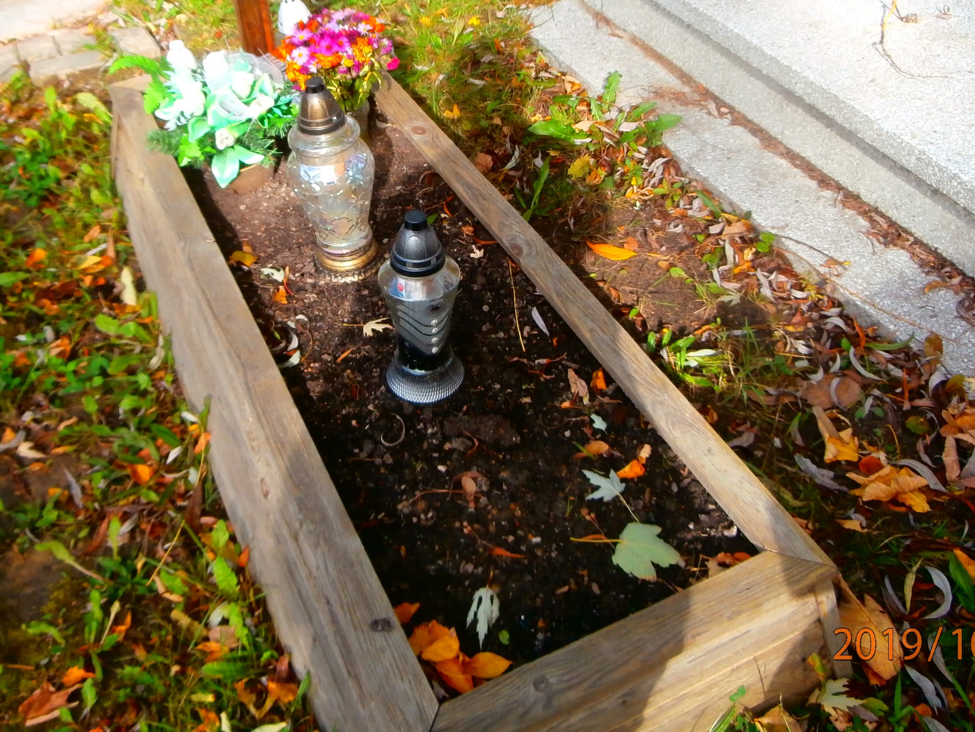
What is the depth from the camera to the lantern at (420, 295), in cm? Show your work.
Opposite edges: (417, 209), (423, 404)
Physical size across the view ~ 30.7 cm
Apparent size = sqrt((423 - 417)**2 + (404 - 209)**2) = 195 px
Focal length ~ 1060 px
Distance = focal length * physical size / apparent size = 1060 * 30.7 / 195 = 166.9 cm
